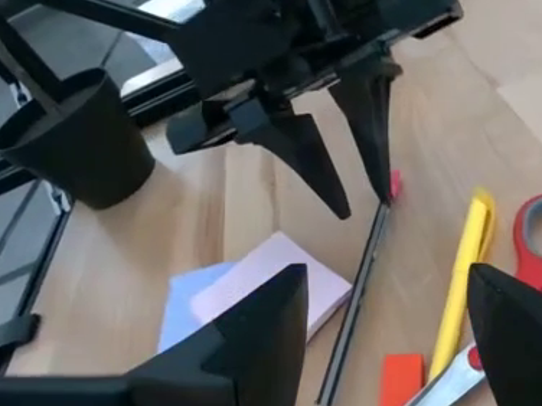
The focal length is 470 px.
camera depth of the point at x=474, y=357 (metres): 0.199
the point at x=474, y=357 / the point at x=218, y=219 distance (metres): 0.236
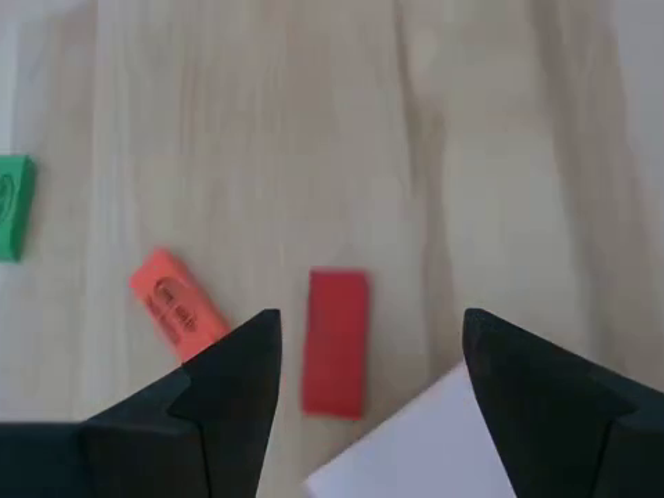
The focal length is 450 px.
camera depth of the point at x=151, y=74 (metres): 0.202
the point at x=67, y=285 / the point at x=159, y=302 distance (metres): 0.053
